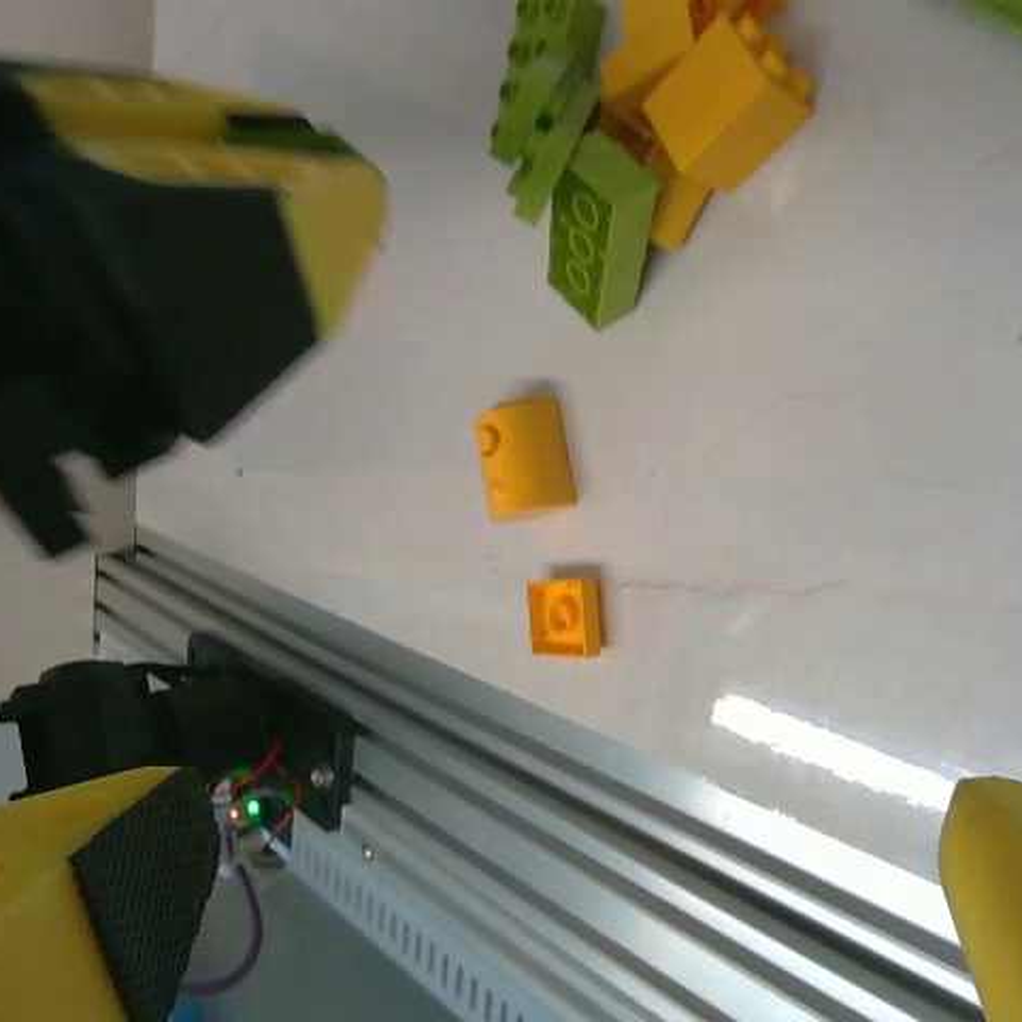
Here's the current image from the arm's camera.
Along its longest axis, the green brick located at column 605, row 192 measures 6.4 centimeters.
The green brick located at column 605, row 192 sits 27.1 centimeters from the camera.
